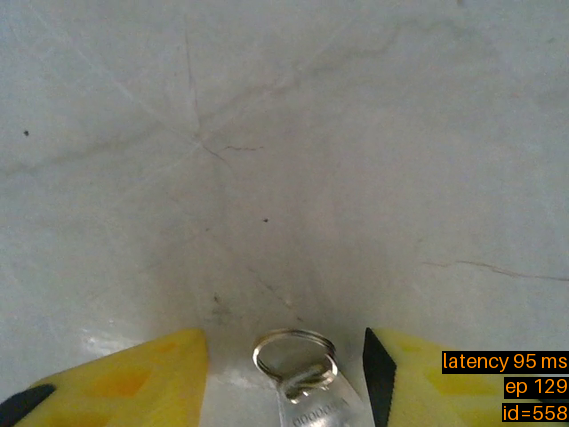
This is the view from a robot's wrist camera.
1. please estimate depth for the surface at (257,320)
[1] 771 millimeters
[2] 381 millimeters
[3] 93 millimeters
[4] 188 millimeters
[3] 93 millimeters
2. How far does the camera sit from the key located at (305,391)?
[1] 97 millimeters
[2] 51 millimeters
[1] 97 millimeters
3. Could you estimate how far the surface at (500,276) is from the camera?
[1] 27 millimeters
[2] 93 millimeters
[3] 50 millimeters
[2] 93 millimeters
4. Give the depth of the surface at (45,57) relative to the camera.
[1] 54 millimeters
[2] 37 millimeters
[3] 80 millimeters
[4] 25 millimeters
[3] 80 millimeters
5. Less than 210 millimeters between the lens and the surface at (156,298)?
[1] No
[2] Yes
[2] Yes
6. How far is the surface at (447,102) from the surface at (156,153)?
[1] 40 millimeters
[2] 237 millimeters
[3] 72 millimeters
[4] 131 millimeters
[3] 72 millimeters
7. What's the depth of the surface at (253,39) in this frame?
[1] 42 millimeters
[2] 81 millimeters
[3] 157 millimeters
[2] 81 millimeters
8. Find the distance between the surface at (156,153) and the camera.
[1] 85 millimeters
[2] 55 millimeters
[1] 85 millimeters
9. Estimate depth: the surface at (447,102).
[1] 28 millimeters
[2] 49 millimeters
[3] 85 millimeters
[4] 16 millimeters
[3] 85 millimeters
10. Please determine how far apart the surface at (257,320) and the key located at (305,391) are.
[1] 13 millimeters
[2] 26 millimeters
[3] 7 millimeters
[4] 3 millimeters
[2] 26 millimeters
